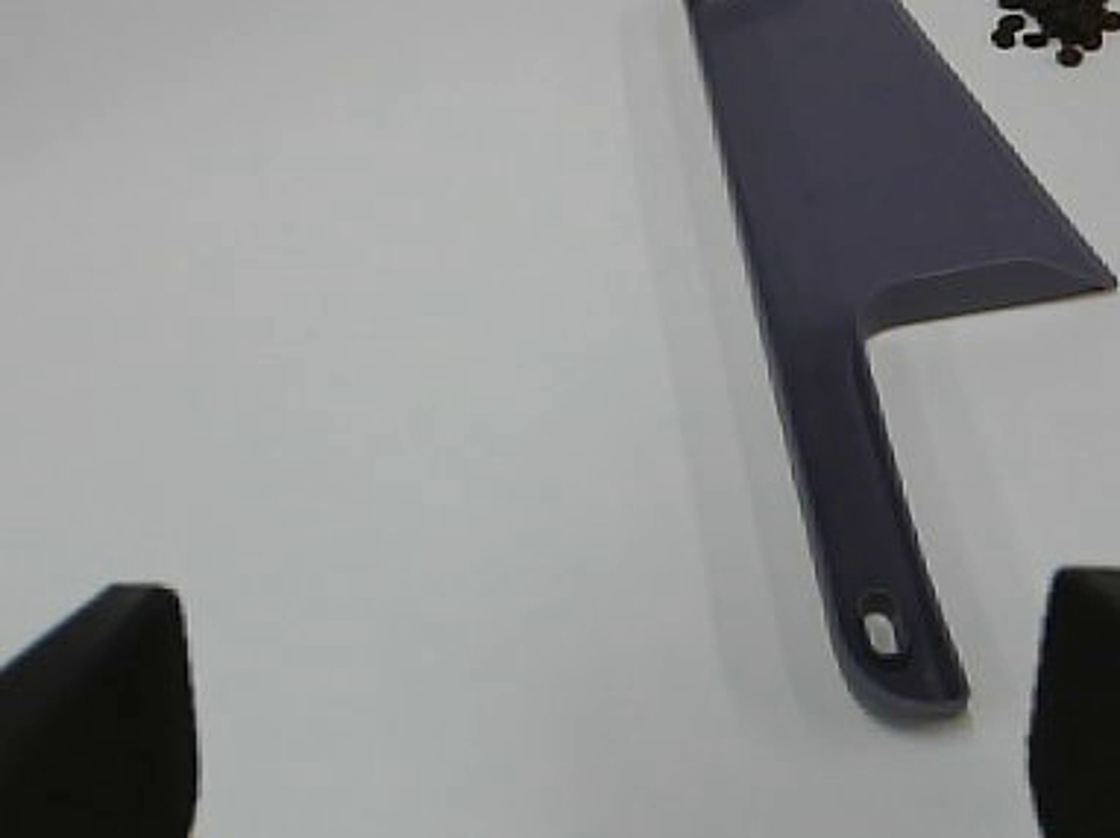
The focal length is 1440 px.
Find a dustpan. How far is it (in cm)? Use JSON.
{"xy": [860, 218], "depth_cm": 48.8}
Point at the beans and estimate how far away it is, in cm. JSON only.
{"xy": [1059, 16], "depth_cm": 54.6}
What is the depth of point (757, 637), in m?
0.395
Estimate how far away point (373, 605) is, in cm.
41.6
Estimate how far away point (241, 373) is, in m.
0.479
